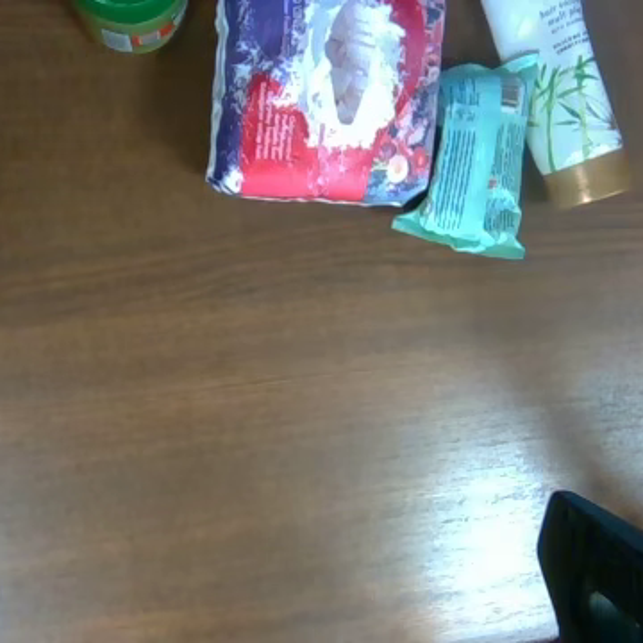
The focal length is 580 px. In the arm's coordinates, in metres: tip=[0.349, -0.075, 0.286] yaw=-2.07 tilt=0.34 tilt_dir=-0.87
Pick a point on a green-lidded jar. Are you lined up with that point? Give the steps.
Green-lidded jar: pixel (133, 25)
Where the gripper would land: (201, 312)
Gap right in the image ≈ -0.037 m
Gap up in the image ≈ 0.155 m
Image right, in the arm's axes = (cos(yaw), sin(yaw)) = (cos(-2.07), sin(-2.07)) = (-0.479, -0.878)
Image up, in the arm's axes = (-sin(yaw), cos(yaw)) = (0.878, -0.479)
Move = gap right × image right + gap up × image up = -0.037 × (-0.479, -0.878) + 0.155 × (0.878, -0.479) = (0.154, -0.042) m
Target = tip + move = (0.349, -0.075) + (0.154, -0.042) = (0.503, -0.117) m
Distance to move = √(0.154² + (-0.042)²) = 0.160 m
Lined up (within 0.02 m)? 0.160 ≥ 0.02, so no
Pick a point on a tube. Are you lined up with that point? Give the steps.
Tube: pixel (561, 116)
Where the gripper would land: (201, 312)
Gap right in the image ≈ 0.219 m
Gap up in the image ≈ 0.125 m
Image right, in the arm's axes = (cos(yaw), sin(yaw)) = (cos(-2.07), sin(-2.07)) = (-0.479, -0.878)
Image up, in the arm's axes = (-sin(yaw), cos(yaw)) = (0.878, -0.479)
Move = gap right × image right + gap up × image up = 0.219 × (-0.479, -0.878) + 0.125 × (0.878, -0.479) = (0.005, -0.252) m
Target = tip + move = (0.349, -0.075) + (0.005, -0.252) = (0.354, -0.327) m
Distance to move = √(0.005² + (-0.252)²) = 0.252 m
Lined up (within 0.02 m)? 0.252 ≥ 0.02, so no
